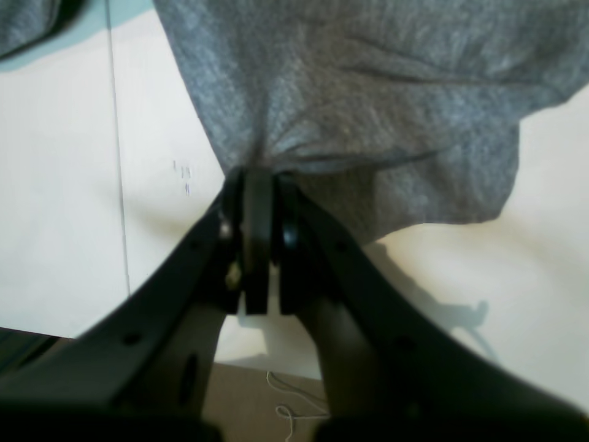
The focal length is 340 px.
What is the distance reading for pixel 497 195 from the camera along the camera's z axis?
159 mm

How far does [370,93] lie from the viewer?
13.9cm

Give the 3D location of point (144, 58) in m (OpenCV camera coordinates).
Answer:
(-0.072, -0.078, 0.154)

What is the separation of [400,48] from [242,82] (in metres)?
0.06

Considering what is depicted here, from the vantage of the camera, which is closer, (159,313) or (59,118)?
(159,313)

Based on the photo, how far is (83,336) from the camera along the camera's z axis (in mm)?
56

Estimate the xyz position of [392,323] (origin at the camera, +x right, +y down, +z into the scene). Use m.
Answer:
(0.018, 0.019, 0.064)

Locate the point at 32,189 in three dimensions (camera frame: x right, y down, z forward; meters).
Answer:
(-0.151, -0.018, 0.180)

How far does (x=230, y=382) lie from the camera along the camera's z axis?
1.19 m

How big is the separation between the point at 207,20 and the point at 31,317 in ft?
0.72

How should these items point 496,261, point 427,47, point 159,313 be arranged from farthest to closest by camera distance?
point 496,261 → point 427,47 → point 159,313

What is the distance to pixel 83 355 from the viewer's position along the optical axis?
0.05 meters

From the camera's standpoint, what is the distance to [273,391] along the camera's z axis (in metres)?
1.19

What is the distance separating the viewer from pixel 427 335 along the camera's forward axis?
6.3 centimetres

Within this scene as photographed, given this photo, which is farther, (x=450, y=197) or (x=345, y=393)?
(x=450, y=197)

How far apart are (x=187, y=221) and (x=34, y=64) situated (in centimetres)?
10.9

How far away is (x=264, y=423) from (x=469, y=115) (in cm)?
137.5

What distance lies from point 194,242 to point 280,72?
0.280 ft

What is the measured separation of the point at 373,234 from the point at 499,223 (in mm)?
65

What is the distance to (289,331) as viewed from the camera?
203 millimetres

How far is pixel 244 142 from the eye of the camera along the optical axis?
0.14m

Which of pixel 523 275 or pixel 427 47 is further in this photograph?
pixel 523 275

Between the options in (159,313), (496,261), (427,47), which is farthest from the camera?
(496,261)
